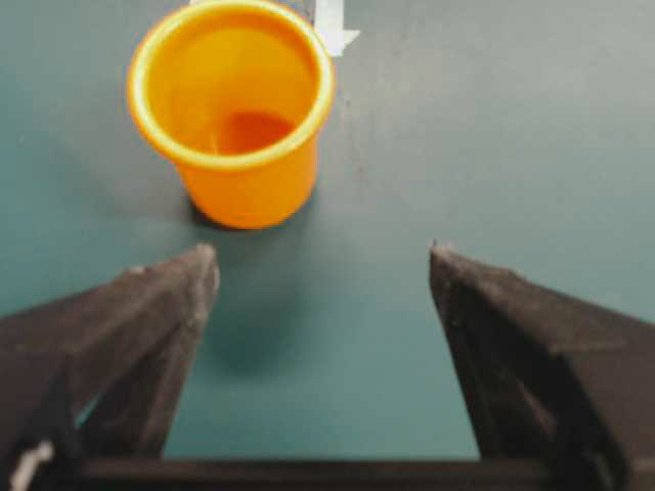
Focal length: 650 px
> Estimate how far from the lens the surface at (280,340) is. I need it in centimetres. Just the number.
19.6
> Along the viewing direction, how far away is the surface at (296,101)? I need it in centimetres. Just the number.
20.4
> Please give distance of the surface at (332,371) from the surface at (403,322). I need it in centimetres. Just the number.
2.6
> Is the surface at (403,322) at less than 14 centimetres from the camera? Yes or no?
no
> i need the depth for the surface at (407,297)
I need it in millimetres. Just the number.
200
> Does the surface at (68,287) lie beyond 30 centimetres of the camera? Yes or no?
no
